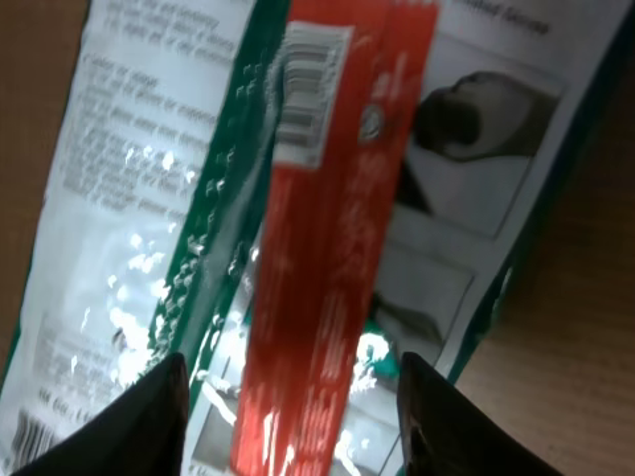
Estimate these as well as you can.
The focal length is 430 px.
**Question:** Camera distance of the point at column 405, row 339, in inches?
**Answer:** 4.4 inches

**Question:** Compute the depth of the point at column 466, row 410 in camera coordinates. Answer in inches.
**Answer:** 2.8 inches

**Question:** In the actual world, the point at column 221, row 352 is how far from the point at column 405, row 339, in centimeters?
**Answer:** 5.0 centimeters

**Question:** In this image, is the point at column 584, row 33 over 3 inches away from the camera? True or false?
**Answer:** true

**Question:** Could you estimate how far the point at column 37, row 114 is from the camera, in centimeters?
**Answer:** 14.0 centimeters

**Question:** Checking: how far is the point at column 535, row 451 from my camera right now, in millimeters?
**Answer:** 121 millimeters

